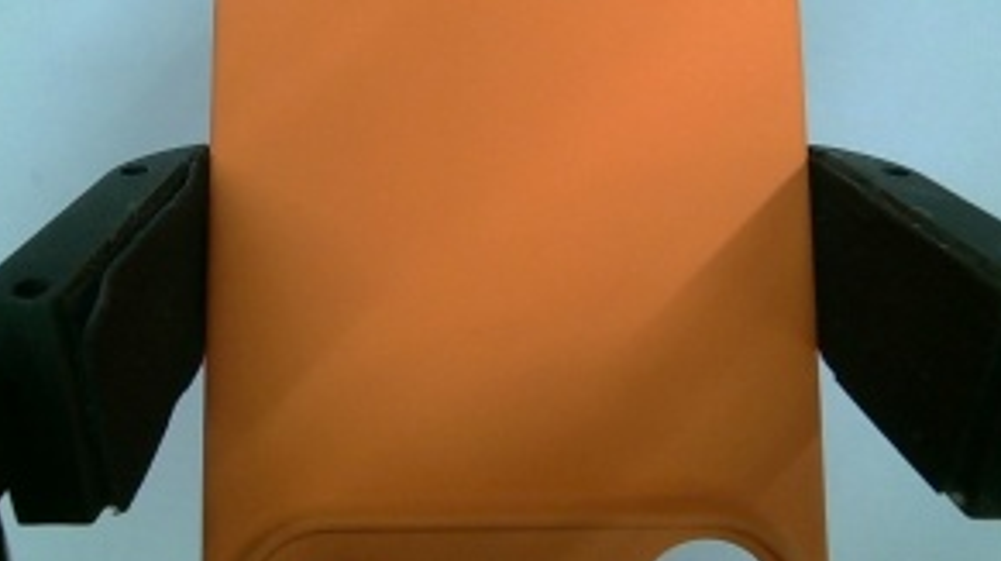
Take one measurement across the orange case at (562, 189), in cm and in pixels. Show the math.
Real size ≈ 6.7 cm
Endpoints: (218, 189), (806, 189)
Apparent size = 806 - 218 = 588 px
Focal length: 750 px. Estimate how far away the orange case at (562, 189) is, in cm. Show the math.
Distance = focal length · real size / apparent size = 750 · 6.7 / 588 = 8.5 cm
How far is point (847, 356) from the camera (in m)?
0.081
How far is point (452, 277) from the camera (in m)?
0.082
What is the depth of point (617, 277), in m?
0.083
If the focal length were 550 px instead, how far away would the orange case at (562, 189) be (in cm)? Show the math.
Distance = focal length · real size / apparent size = 550 · 6.7 / 588 = 6.3 cm
